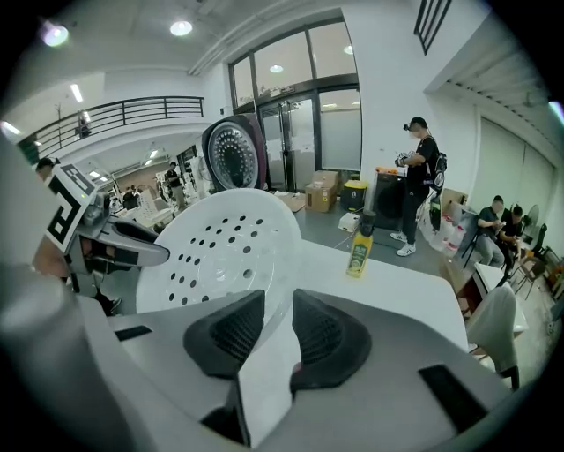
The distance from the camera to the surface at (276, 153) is 3295 millimeters.
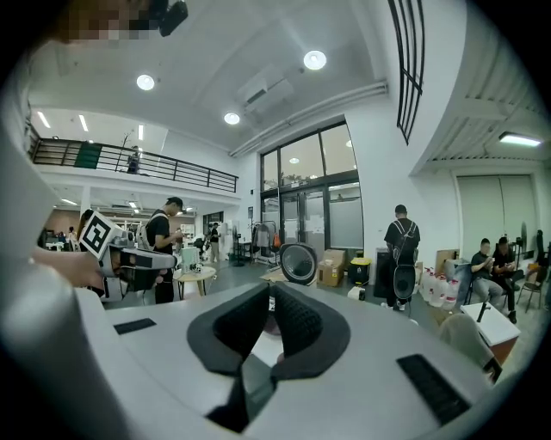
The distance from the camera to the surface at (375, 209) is 2501 millimeters.
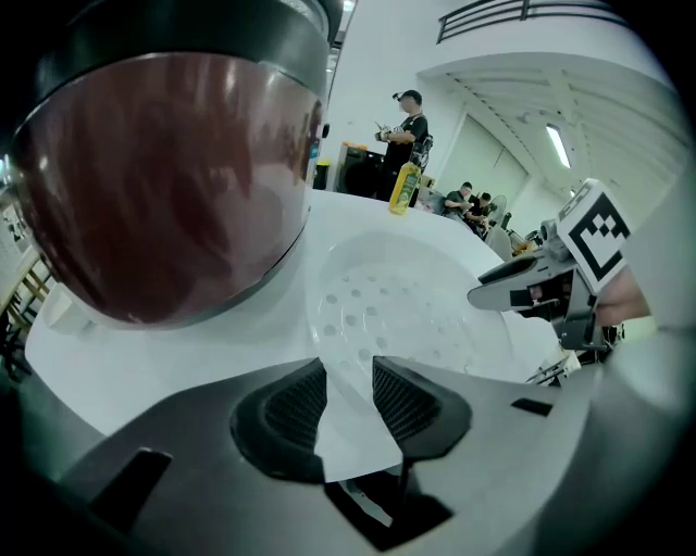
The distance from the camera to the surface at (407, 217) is 464 millimeters.
